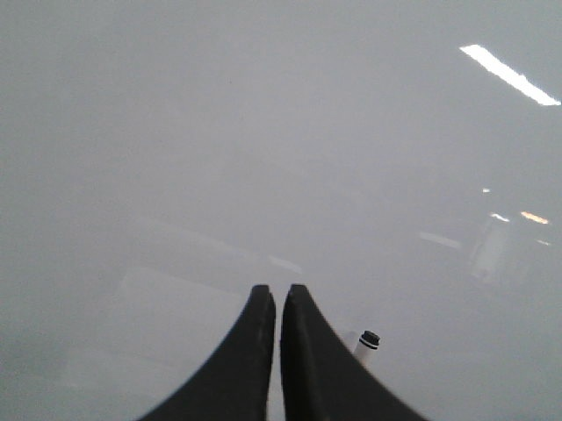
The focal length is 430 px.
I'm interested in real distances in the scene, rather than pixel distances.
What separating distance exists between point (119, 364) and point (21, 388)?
2.31 inches

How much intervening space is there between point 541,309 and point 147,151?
413mm

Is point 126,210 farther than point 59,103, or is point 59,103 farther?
point 126,210

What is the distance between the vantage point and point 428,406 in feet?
1.34

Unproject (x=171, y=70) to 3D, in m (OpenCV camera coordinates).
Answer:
(-0.069, -0.078, 0.275)

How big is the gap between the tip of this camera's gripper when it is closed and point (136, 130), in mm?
192

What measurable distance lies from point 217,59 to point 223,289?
0.16 metres

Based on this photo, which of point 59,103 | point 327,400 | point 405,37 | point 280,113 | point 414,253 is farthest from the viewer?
point 414,253

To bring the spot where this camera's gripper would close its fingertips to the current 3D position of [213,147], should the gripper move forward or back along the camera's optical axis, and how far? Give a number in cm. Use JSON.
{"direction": "forward", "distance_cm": 17.4}

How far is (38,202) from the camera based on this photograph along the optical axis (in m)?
0.26

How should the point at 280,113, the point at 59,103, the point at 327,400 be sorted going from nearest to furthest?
1. the point at 327,400
2. the point at 59,103
3. the point at 280,113

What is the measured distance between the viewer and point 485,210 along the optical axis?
1.280 feet

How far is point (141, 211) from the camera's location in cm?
27.9

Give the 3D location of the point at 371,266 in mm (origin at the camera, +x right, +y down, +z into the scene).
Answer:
(73, 60, 354)

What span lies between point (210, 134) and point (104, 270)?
0.11m

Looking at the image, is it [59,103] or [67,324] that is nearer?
[59,103]

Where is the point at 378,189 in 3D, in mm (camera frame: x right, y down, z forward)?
(77, -3, 343)

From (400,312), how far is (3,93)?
33.0 centimetres

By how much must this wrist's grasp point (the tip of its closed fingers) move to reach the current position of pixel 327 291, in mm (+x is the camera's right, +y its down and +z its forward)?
(36, 45, 226)

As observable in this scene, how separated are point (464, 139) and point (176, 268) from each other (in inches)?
10.17

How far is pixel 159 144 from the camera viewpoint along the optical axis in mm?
276

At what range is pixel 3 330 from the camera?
0.864 ft

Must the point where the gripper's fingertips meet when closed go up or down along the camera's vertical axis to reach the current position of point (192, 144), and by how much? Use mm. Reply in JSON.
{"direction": "up", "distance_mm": 65}

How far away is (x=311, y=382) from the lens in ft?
0.23

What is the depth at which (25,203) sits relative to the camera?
0.25 metres

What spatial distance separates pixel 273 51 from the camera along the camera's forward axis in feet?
0.98
